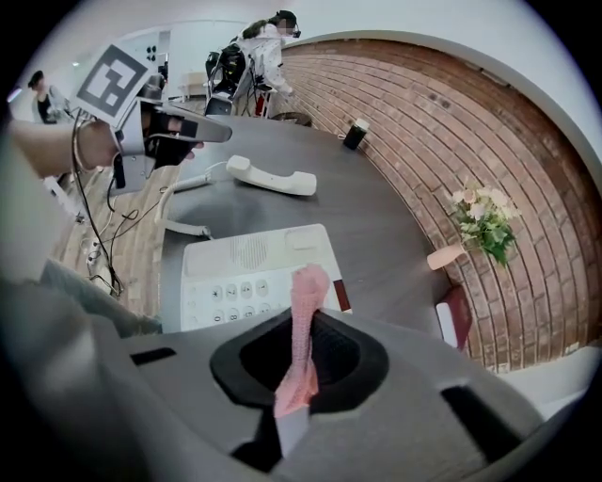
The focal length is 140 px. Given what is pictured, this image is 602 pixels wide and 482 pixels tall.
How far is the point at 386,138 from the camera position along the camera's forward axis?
0.58 meters

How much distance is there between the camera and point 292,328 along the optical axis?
8.7 centimetres

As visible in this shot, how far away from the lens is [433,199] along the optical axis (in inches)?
17.70

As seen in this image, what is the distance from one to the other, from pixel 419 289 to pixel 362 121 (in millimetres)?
766

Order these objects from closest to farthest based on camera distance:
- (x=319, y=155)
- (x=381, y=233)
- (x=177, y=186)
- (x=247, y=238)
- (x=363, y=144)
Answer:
(x=247, y=238)
(x=177, y=186)
(x=381, y=233)
(x=319, y=155)
(x=363, y=144)

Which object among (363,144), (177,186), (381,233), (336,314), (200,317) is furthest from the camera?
(363,144)

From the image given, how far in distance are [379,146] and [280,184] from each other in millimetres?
662

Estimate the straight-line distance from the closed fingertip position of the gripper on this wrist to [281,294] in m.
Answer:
0.06

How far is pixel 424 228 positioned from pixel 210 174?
0.77 meters

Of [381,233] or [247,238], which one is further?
[381,233]

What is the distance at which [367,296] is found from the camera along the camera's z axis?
26.0 cm

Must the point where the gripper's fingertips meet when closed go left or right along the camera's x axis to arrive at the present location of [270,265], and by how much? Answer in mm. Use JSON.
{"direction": "left", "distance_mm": 35}

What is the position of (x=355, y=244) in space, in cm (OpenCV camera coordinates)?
(12.1, 1.8, 31.9)

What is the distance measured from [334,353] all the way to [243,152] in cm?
47.0

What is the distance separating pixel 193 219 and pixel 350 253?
0.32m

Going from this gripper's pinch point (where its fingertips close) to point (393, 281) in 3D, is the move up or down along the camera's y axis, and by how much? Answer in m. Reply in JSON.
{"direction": "down", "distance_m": 0.057}

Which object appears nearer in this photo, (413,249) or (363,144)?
(413,249)

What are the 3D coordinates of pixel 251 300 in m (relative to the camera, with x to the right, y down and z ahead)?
(-0.061, 0.075, 0.152)

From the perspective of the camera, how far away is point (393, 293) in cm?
28.5

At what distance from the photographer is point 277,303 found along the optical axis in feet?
0.50

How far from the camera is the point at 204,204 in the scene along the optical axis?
240 mm

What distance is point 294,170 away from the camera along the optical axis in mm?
389

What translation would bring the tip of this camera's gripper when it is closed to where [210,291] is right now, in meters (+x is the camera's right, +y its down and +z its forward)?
(-0.108, 0.014, 0.043)

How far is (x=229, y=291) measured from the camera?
6.03 inches

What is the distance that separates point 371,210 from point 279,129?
1.666 ft

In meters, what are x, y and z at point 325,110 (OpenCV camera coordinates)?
(0.185, -1.032, 0.921)
